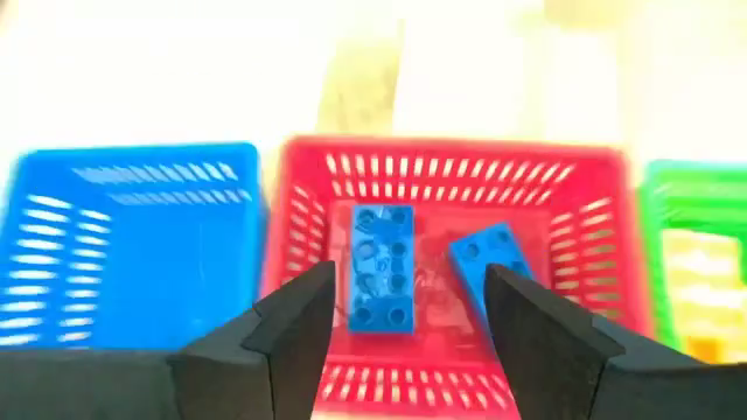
Question: To slide the blue basket at (128, 244) away from the centre of the photo, which side of it should you push on, right or left?
Options: right | left
Answer: right

Question: If we cropped this photo down to only its left half, would the part of the blue basket at (128, 244) still be in it?
Options: no | yes
Answer: yes

